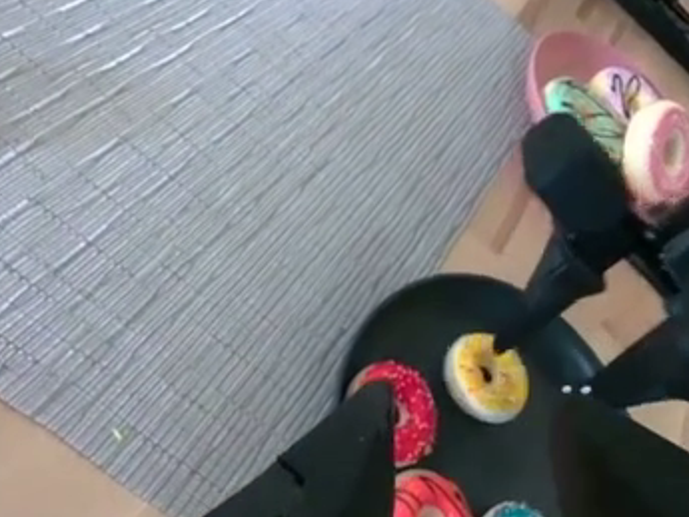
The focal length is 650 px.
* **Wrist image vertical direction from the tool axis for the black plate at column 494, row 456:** down
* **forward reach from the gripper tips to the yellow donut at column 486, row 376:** 8.9 inches
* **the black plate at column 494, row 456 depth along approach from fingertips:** 7.9 inches
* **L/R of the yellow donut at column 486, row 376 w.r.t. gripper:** right
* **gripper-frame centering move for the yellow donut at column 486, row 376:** 0.9 inches right; 4.2 inches down
